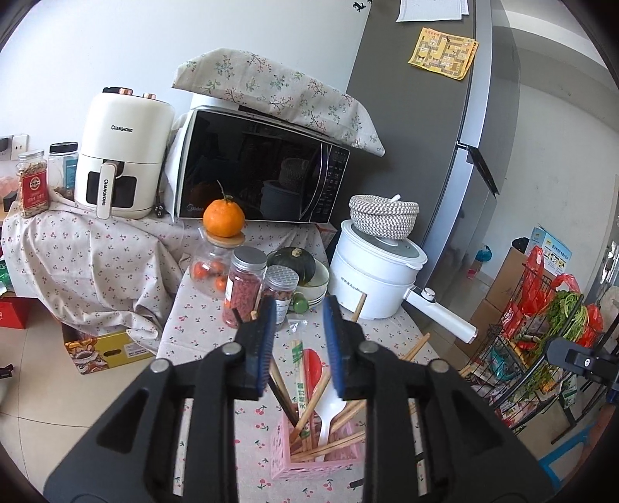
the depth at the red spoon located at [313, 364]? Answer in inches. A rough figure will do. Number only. 8
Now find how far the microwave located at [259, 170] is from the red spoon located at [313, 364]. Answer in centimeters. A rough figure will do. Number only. 45
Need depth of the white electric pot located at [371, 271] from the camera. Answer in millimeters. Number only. 491
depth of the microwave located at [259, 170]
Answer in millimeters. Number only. 538
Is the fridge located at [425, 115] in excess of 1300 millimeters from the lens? Nope.
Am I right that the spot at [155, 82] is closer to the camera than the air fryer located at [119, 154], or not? Nope.
